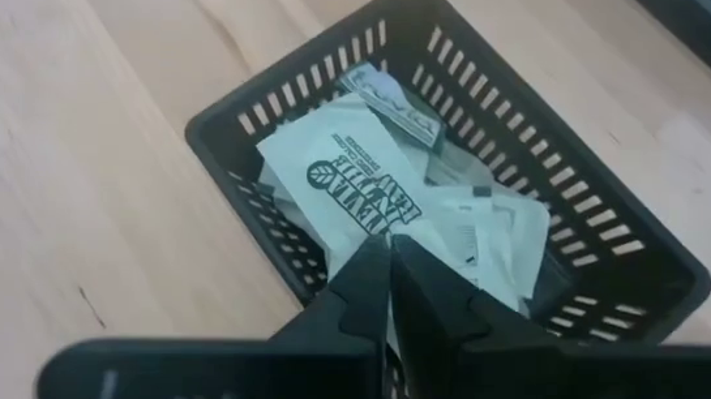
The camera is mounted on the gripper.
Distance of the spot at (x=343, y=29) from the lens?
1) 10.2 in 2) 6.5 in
2) 6.5 in
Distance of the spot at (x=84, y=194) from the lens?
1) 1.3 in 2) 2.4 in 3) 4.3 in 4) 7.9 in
4) 7.9 in
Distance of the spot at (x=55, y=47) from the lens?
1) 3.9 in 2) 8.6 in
2) 8.6 in
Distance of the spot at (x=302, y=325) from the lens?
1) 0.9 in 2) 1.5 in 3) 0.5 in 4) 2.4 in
4) 2.4 in
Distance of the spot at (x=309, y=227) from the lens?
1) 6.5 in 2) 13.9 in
1) 6.5 in
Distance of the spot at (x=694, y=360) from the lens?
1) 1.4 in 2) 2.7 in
1) 1.4 in
